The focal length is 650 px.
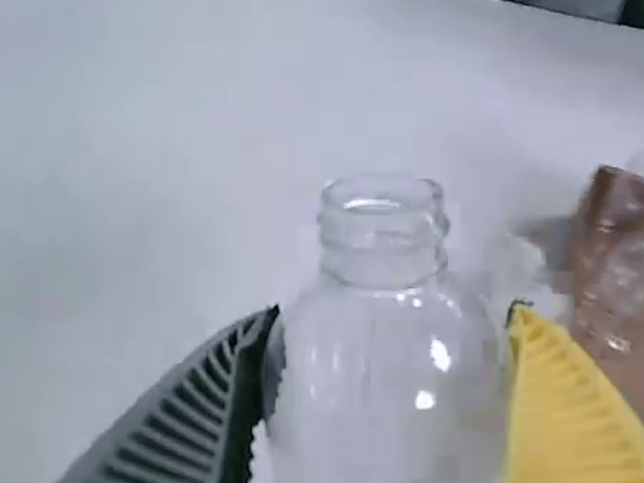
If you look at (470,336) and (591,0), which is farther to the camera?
(591,0)

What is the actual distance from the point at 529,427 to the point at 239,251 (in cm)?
28.8

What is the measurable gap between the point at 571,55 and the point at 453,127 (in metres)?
0.103

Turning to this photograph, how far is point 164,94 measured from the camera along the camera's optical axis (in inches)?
16.62

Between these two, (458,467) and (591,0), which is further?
(591,0)

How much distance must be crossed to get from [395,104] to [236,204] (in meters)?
0.122

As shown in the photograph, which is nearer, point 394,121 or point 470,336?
point 470,336

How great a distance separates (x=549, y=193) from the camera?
1.252ft

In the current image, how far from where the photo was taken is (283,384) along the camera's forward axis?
0.116 metres

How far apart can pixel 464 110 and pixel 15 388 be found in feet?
0.988

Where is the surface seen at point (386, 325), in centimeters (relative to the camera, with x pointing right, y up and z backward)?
(1.1, -1.4, -11.1)

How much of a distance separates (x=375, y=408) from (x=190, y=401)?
0.031 m

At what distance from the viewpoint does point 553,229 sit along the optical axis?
14.60 inches

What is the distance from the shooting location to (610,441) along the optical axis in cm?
9.0

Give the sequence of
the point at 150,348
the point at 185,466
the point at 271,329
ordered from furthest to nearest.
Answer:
the point at 150,348, the point at 271,329, the point at 185,466

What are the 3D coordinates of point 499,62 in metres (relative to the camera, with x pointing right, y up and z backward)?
(0.119, 0.120, -0.427)

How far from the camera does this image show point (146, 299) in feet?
1.183

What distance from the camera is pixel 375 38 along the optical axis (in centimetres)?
43.9

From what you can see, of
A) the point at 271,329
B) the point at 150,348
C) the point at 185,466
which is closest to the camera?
the point at 185,466

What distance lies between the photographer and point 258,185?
390 mm

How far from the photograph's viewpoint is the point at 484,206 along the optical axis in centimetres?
37.9

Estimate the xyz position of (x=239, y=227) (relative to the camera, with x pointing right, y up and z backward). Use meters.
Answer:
(-0.048, 0.008, -0.378)

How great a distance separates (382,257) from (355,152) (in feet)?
0.960
